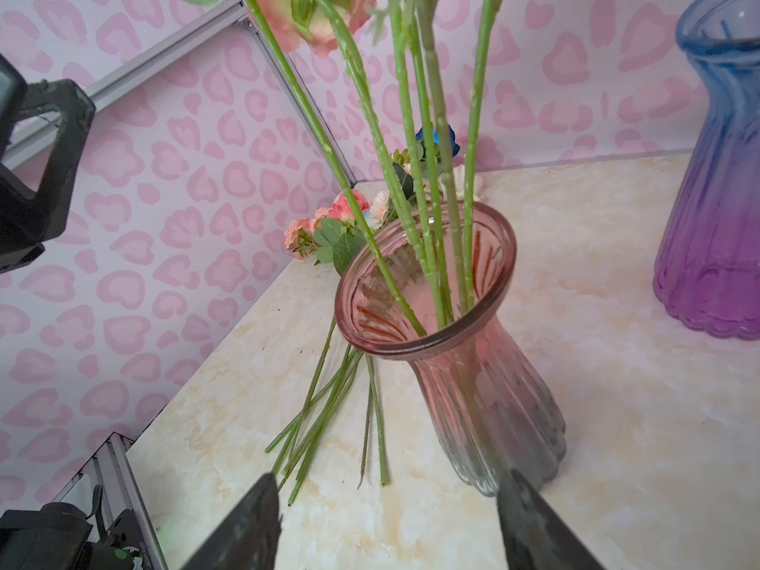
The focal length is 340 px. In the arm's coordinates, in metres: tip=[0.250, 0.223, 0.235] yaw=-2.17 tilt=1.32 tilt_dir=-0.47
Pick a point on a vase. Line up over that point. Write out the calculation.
Vase: at (749, 259)
Where the gripper would land: below the image
Error right in the image ≈ 0.205 m
Error up in the image ≈ 0.145 m
Image right, in the arm's axes = (cos(yaw), sin(yaw)) = (cos(-2.17), sin(-2.17)) = (-0.564, -0.826)
Image up, in the arm's axes = (-sin(yaw), cos(yaw)) = (0.826, -0.564)
Move = error right × image right + error up × image up = 0.205 × (-0.564, -0.826) + 0.145 × (0.826, -0.564) = (0.004, -0.251) m
Goal = tip + move = (0.250, 0.223) + (0.004, -0.251) = (0.254, -0.028) m
Distance to move = √(0.004² + (-0.251)²) = 0.251 m
Lined up already (within 0.02 m)? 0.251 ≥ 0.02, so no
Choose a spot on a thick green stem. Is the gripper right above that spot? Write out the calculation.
Thick green stem: at (398, 295)
Where the gripper would land: below the image
Error right in the image ≈ -0.009 m
Error up in the image ≈ 0.115 m
Image right, in the arm's axes = (cos(yaw), sin(yaw)) = (cos(-2.17), sin(-2.17)) = (-0.564, -0.826)
Image up, in the arm's axes = (-sin(yaw), cos(yaw)) = (0.826, -0.564)
Move = error right × image right + error up × image up = -0.009 × (-0.564, -0.826) + 0.115 × (0.826, -0.564) = (0.100, -0.057) m
Goal = tip + move = (0.250, 0.223) + (0.100, -0.057) = (0.350, 0.166) m
Distance to move = √(0.100² + (-0.057)²) = 0.115 m
Lined up (within 0.02 m)? 0.115 ≥ 0.02, so no
